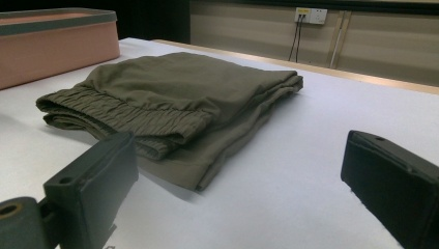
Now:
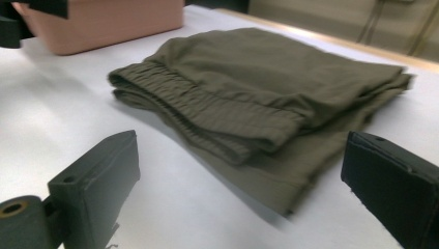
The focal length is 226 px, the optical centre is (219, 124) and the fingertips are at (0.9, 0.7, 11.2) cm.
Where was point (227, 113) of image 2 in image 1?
[150, 120]
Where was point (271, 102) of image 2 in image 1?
[186, 106]
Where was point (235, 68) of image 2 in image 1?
[160, 85]
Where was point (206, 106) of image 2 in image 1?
[133, 118]
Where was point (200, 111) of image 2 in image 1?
[127, 122]
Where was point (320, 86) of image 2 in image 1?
[233, 92]
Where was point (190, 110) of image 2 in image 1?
[117, 122]
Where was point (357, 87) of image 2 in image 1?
[254, 87]
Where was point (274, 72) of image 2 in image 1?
[194, 84]
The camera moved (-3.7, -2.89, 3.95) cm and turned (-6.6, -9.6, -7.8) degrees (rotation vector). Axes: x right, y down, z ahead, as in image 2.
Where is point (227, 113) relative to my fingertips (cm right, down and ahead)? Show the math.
Match in image 1: (150, 120)
Lens distortion: small
Without the rotation = (150, 120) rotated by (6.6, 9.6, 7.8) degrees = (192, 88)
Parallax in x = 192 - 227 = -35 px
Pixels from centre = 192 - 219 = -27 px
Depth = (focal length × move right - pixels from centre × move ahead) / parallax = (226 × (-3.7) - (-27) × 3.95) / (-35) = (-836.2 - (-106.65)) / (-35) = -729.55 / (-35) = 20.8 cm
Right of the camera = (x - centre x) × depth / focal length = (227 - 219) × 20.8 / 226 = 0.7 cm
Down from the camera = (y - centre y) × depth / focal length = (113 - 124) × 20.8 / 226 = -1.0 cm
From the fingertips = (right, down, depth) - fingertips = (0.7, -1.0, 20.8) - (0.9, 0.7, 11.2) = (-0.2, -1.7, 9.6) cm
Would closing now pinch that exact spot? no
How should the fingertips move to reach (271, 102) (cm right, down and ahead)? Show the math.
Match in image 1: (186, 106)
Lens distortion: small
Without the rotation = (186, 106) rotated by (6.6, 9.6, 7.8) degrees = (228, 78)
Parallax in x = 228 - 271 = -43 px
Pixels from centre = 228 - 219 = 9 px
Depth = (focal length × move right - pixels from centre × move ahead) / parallax = (226 × (-3.7) - 9 × 3.95) / (-43) = (-836.2 - 35.55) / (-43) = -871.75 / (-43) = 20.3 cm
Right of the camera = (x - centre x) × depth / focal length = (271 - 219) × 20.3 / 226 = 4.7 cm
Down from the camera = (y - centre y) × depth / focal length = (102 - 124) × 20.3 / 226 = -2.0 cm
From the fingertips = (right, down, depth) - fingertips = (4.7, -2.0, 20.3) - (0.9, 0.7, 11.2) = (3.8, -2.7, 9.1) cm
Would closing now pinch that exact spot? no
